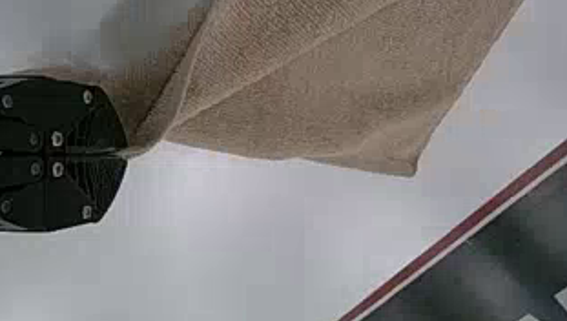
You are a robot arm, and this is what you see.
Query: I'd like the distance from the camera to the spot at pixel (345,216). Roughly is fine.
Result: 389 mm.
Query: Calculate the distance from the spot at pixel (474,305) to the spot at pixel (345,216). Roughly is fine.
Result: 4527 mm.
Query: What's the camera depth reading for the spot at pixel (203,84)? Roughly is fine.
Result: 218 mm.
Query: I'm trying to figure out how much farther back the spot at pixel (474,305) is than the spot at pixel (82,93). Any idea? Roughly is fine.
Result: 4055 mm.
Query: The spot at pixel (28,61) vs the spot at pixel (376,300): is the first one nearer the camera? (Y/N)
Result: Y.
